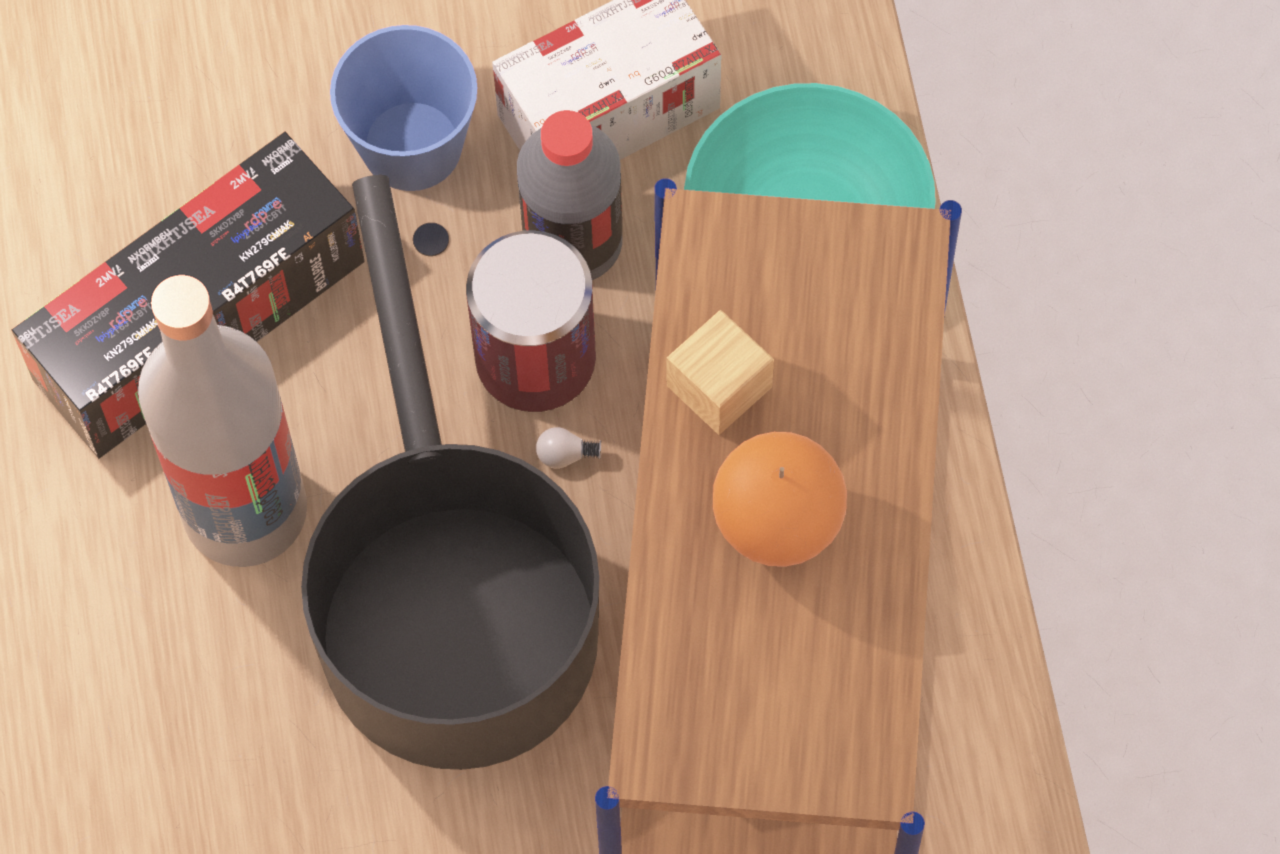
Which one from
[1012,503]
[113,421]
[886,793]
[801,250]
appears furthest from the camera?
[1012,503]

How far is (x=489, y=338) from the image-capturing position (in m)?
2.096

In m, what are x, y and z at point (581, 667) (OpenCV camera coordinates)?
(-0.034, 0.138, 2.057)

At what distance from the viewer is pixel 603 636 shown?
2.128 metres

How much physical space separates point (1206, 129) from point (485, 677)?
110.3cm

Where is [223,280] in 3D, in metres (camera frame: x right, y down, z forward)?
(-0.248, -0.087, 2.134)

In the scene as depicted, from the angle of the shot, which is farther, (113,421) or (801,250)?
(113,421)

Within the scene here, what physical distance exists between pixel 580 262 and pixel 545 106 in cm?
13.0

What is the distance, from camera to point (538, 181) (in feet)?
6.948

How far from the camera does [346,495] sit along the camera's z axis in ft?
6.773

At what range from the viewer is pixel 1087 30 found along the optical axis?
3014 mm

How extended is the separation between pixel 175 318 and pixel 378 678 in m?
0.325

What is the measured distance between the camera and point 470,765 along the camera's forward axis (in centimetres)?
209.1

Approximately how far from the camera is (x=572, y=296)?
209.2 centimetres

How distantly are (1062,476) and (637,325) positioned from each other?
2.447ft

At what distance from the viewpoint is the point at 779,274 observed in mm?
1978

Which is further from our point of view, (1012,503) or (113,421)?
(1012,503)
